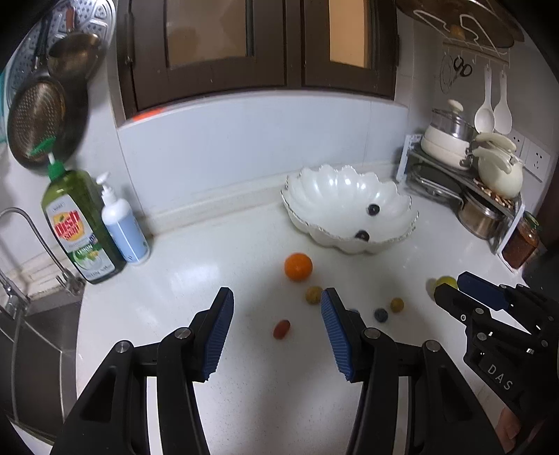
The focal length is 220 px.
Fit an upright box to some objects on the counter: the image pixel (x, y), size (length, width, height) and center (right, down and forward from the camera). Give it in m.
- orange fruit: [298, 266]; [0.041, 0.031, 0.035]; [0.029, 0.067, 0.330] m

